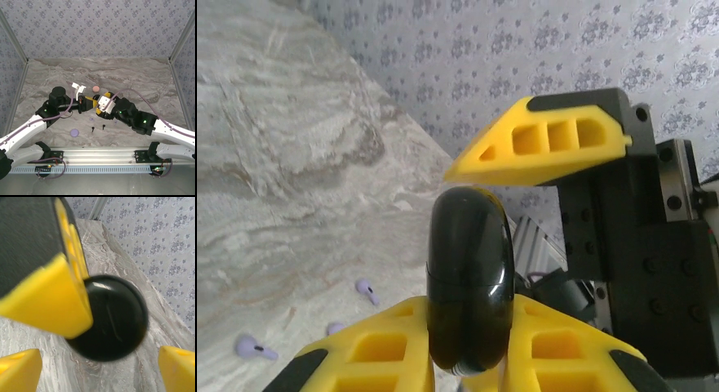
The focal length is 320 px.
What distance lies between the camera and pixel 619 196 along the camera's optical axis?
0.119 metres

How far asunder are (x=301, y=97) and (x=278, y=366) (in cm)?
39.6

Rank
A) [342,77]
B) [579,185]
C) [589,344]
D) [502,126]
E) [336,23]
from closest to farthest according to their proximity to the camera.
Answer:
[589,344] < [502,126] < [579,185] < [342,77] < [336,23]

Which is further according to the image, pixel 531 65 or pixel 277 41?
pixel 531 65

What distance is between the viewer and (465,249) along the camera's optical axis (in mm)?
70

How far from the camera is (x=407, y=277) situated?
431mm

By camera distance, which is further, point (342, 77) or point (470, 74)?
point (470, 74)

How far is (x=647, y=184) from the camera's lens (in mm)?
117

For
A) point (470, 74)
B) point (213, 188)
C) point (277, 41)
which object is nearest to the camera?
point (213, 188)

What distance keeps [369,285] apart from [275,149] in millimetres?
217

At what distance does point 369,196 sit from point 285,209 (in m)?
0.126

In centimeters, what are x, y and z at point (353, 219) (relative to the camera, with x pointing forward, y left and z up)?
(43.0, 13.9, -3.2)

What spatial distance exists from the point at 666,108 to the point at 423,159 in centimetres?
46.8

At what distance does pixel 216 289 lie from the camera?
282 millimetres

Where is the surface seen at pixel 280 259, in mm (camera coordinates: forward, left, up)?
(335, 185, -66)

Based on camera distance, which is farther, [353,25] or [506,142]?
[353,25]

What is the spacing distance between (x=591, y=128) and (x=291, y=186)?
0.381m

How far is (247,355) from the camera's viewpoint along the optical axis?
10.57 inches

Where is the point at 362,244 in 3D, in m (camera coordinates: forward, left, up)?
(0.415, 0.122, -0.063)

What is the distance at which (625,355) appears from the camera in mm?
64

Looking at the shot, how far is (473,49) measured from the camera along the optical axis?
67.8cm

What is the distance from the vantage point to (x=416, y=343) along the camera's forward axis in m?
0.068

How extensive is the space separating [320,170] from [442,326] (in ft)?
1.385
